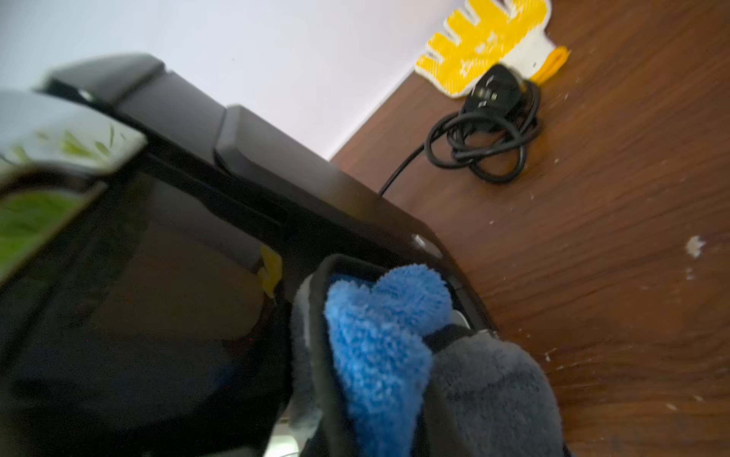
Compute the depth of pixel <303, 137> in camera coordinates. Reply in plain English.
=> From the viewpoint of this photo, pixel <303, 137> is 499 millimeters away.
Quick check: how far is pixel <575, 358> from pixel <336, 212>? Reply in plain English.
=> Pixel <336, 212> lies at a distance from pixel <575, 358> of about 162 millimeters.
Please report the distance between the lens and pixel <606, 283>. Reply in plain English.
=> From the lens, pixel <606, 283> is about 153 millimeters away.
If you measured straight from pixel <92, 258> to pixel <642, 139> with a ruler, what would you get? Reply in plain English.
=> In the real scene, pixel <92, 258> and pixel <642, 139> are separated by 276 millimeters, point to point.
